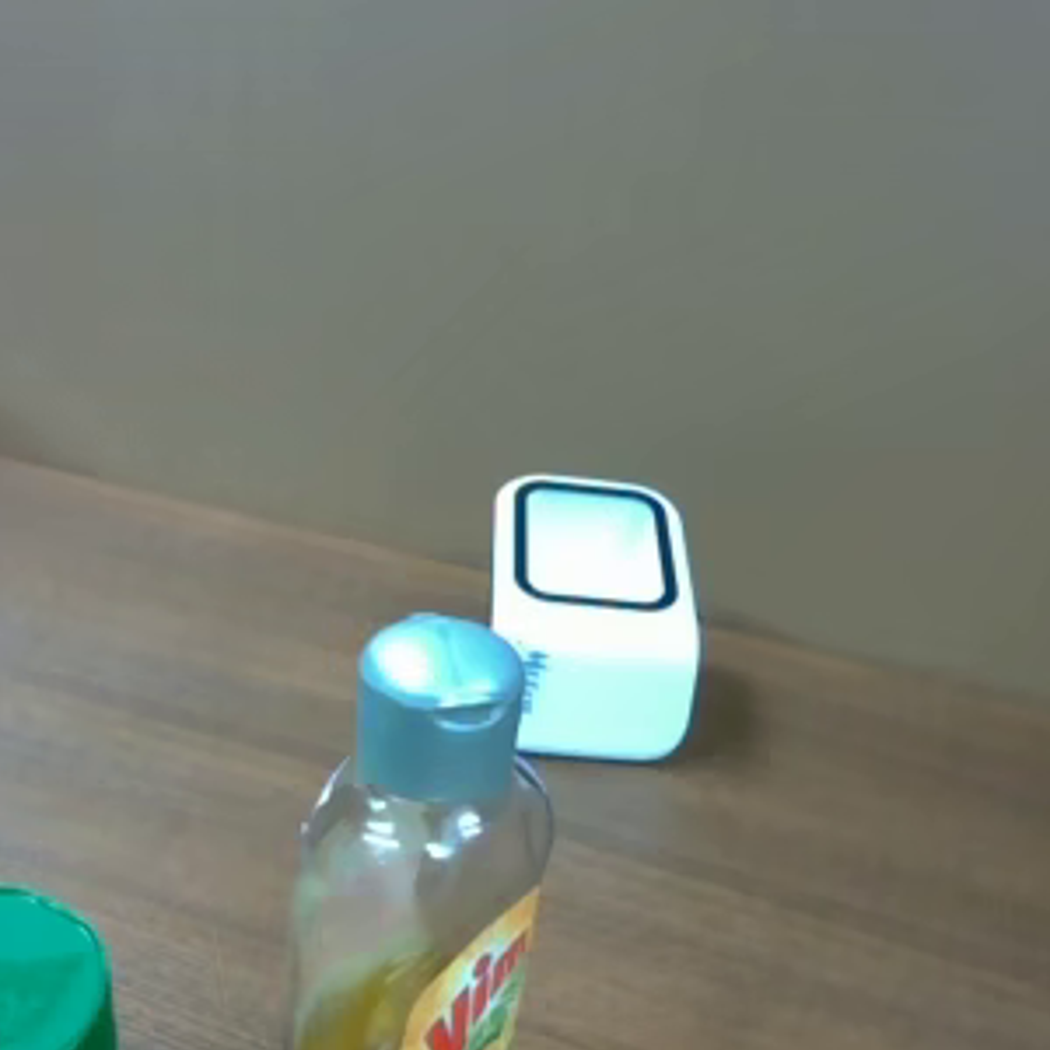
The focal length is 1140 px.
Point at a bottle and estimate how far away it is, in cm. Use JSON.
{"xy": [425, 838], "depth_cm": 21.0}
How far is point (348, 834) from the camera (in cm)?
21.6
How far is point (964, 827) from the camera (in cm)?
48.3
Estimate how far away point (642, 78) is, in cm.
53.5
